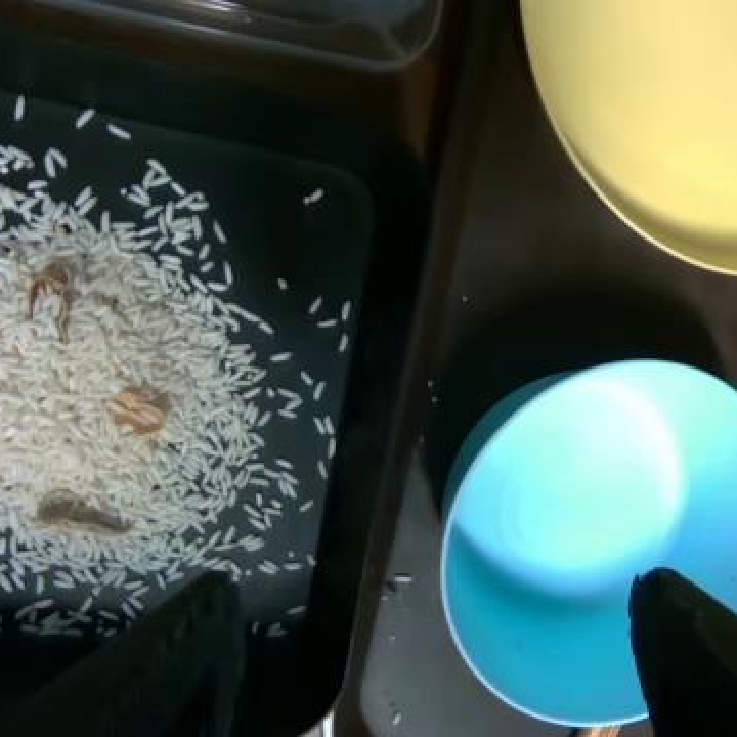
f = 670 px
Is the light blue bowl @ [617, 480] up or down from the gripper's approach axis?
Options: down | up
down
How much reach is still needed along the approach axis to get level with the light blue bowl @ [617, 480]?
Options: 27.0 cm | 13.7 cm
13.7 cm
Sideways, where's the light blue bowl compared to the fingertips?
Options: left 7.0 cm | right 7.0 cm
right 7.0 cm
